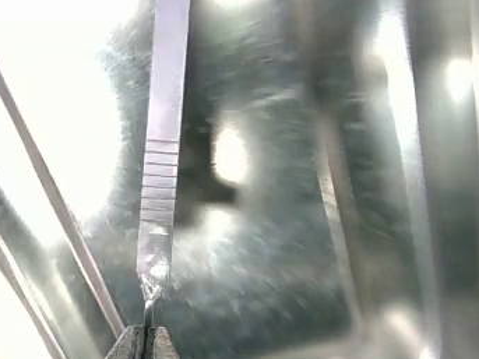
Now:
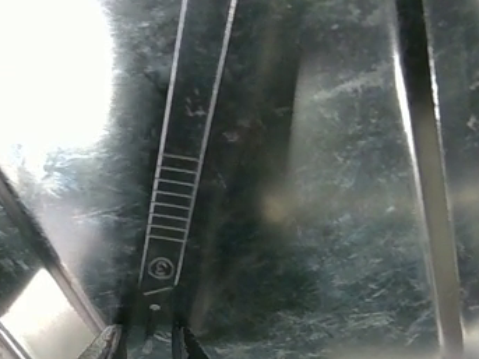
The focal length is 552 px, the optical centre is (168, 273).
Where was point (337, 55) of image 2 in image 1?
[268, 79]
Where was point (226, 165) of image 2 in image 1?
[199, 152]
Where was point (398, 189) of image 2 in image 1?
[312, 171]
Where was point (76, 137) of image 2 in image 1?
[99, 131]
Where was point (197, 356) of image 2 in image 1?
on the gripper
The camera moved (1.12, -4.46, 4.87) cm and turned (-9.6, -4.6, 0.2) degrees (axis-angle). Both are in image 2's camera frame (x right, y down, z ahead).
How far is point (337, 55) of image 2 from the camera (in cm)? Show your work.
Match in image 1: (268, 79)
Lens distortion: small
With the camera's turn undone = (268, 79) rotated by (9.6, 4.6, -0.2) degrees = (324, -38)
Shift in y = -38 − 55 = -93 px
Pixels from centre = -38 − 273 = -311 px
Depth = (focal length × move down − pixels from centre × move ahead) / shift = (552 × (-4.46) − (-311) × 4.87) / (-93) = (-2461.92 − (-1514.57)) / (-93) = -947.35 / (-93) = 10.2 cm
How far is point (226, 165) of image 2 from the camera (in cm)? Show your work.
Match in image 1: (199, 152)
Lens distortion: small
With the camera's turn undone = (199, 152) rotated by (9.6, 4.6, -0.2) degrees = (246, 49)
Shift in y = 49 − 165 = -116 px
Pixels from centre = 49 − 273 = -224 px
Depth = (focal length × move down − pixels from centre × move ahead) / shift = (552 × (-4.46) − (-224) × 4.87) / (-116) = (-2461.92 − (-1090.88)) / (-116) = -1371.04 / (-116) = 11.8 cm
